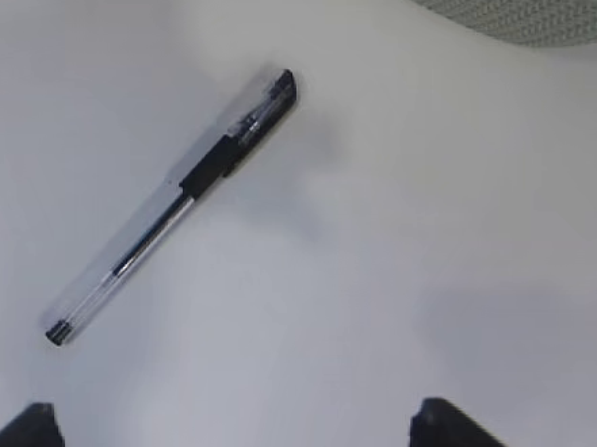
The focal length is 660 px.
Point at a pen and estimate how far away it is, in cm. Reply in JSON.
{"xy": [248, 130], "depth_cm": 27.9}
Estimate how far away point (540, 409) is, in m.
0.30
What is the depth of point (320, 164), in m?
0.29
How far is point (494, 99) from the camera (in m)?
0.30
